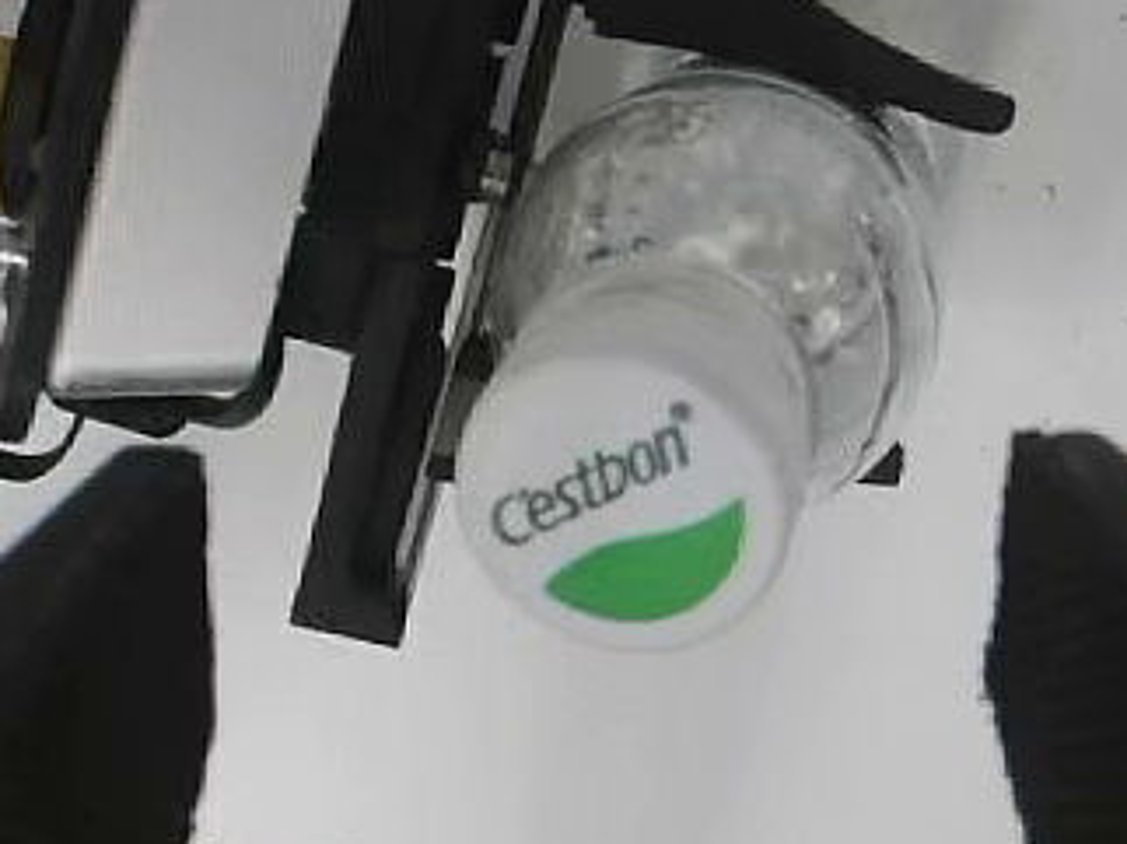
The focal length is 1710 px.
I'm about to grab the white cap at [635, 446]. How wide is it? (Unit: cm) Approximately 3.0 centimetres.
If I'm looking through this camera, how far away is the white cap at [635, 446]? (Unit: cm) Approximately 15.0 centimetres.
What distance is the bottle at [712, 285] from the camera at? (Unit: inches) Approximately 6.5 inches.
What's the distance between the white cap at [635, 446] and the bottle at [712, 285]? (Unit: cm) Approximately 2.1 centimetres.
